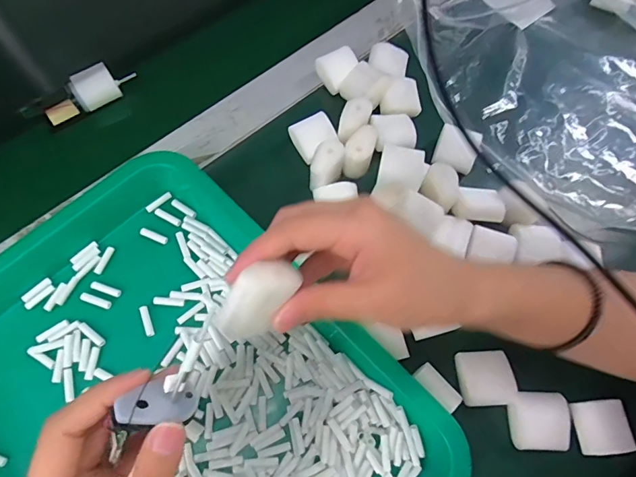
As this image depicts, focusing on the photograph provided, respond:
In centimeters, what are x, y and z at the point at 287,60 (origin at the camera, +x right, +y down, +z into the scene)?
(-3.2, -18.3, 44.1)

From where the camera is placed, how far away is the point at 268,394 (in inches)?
11.84

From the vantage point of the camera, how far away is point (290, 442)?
0.29 metres

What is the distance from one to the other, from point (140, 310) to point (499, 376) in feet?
0.87

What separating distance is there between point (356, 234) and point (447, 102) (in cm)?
25.7

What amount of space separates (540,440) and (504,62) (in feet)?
1.12

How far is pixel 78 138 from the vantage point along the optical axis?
398 millimetres

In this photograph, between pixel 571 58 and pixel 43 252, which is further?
pixel 571 58

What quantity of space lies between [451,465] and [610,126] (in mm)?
338

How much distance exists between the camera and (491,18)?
463mm

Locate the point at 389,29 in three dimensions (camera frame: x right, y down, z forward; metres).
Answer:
(0.072, -0.211, 0.434)

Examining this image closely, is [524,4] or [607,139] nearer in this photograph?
[607,139]

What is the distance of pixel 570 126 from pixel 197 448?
1.372 feet

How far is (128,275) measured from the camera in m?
0.33

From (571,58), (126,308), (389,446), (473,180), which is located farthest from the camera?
(571,58)

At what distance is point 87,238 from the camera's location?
336 millimetres

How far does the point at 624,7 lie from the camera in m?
0.44

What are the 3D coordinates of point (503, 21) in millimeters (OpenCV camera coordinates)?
(198, -231, 461)

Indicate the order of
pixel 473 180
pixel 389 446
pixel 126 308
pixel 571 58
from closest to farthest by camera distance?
pixel 389 446 < pixel 126 308 < pixel 473 180 < pixel 571 58

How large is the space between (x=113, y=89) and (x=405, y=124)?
0.27m

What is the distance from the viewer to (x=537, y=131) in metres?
0.40

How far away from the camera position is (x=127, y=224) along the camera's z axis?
0.34 m

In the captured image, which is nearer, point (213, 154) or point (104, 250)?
point (104, 250)
